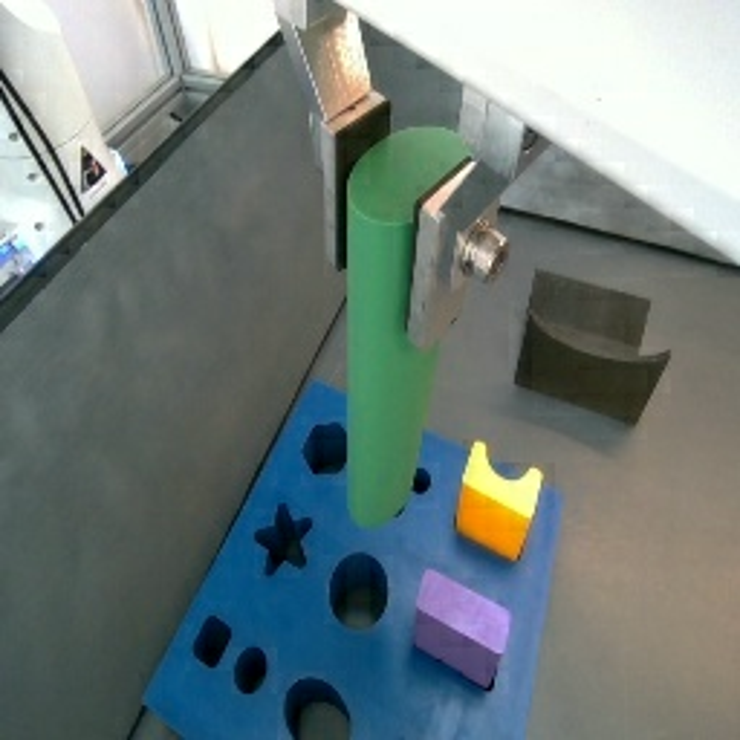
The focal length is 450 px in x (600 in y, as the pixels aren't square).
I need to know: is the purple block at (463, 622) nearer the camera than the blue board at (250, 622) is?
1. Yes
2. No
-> 1. Yes
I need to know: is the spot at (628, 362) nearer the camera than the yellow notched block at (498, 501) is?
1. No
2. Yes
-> 1. No
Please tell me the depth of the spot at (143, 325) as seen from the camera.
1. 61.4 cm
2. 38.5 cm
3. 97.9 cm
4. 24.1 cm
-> 2. 38.5 cm
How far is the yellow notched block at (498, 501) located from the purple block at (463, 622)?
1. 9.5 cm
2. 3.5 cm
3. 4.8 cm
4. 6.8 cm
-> 4. 6.8 cm
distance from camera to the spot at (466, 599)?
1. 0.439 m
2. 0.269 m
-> 2. 0.269 m
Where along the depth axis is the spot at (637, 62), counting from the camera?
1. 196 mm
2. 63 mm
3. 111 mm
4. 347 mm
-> 2. 63 mm
